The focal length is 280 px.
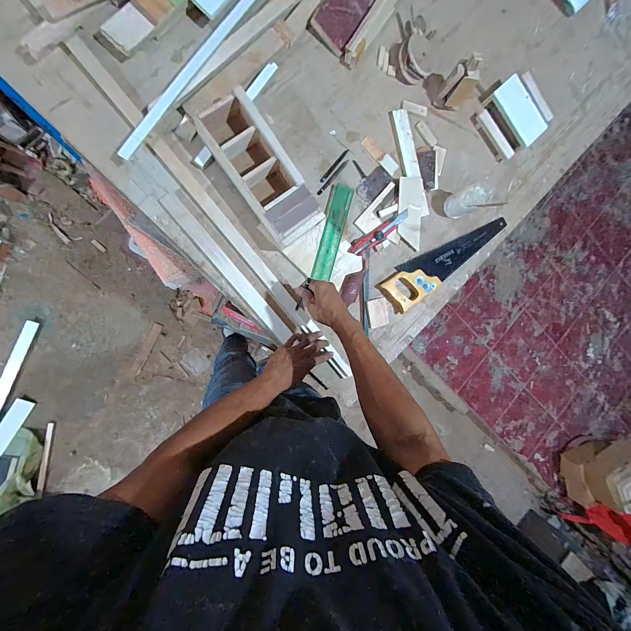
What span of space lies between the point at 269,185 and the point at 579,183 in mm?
2023

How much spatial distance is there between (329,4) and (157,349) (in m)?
1.314

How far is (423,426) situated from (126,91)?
2.713ft

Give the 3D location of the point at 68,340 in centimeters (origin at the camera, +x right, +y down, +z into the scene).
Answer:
(-107.4, 10.9, 120.7)

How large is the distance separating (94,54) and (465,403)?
182.9cm

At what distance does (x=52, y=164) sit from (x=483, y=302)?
208.7 centimetres

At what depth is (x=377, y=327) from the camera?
0.708 metres

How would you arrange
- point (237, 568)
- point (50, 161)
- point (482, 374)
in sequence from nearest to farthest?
point (237, 568) < point (50, 161) < point (482, 374)

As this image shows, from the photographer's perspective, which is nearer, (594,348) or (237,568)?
(237,568)

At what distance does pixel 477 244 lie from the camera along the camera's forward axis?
769 mm

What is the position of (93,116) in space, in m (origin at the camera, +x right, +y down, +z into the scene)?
(-0.446, -0.401, 0.558)

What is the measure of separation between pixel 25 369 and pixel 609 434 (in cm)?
300.2

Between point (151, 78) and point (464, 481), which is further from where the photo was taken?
point (151, 78)

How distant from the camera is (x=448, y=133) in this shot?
2.377ft

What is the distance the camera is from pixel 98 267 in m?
1.225

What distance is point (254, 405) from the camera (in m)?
0.450

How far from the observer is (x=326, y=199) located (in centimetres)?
66.5

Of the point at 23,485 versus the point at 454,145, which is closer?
the point at 454,145

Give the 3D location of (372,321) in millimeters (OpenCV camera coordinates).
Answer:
(143, 15, 698)

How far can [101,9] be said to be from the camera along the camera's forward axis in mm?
522

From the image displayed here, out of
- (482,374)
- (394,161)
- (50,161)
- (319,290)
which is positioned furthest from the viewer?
(482,374)

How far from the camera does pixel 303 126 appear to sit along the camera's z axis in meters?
0.652

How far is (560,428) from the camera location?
155.5cm
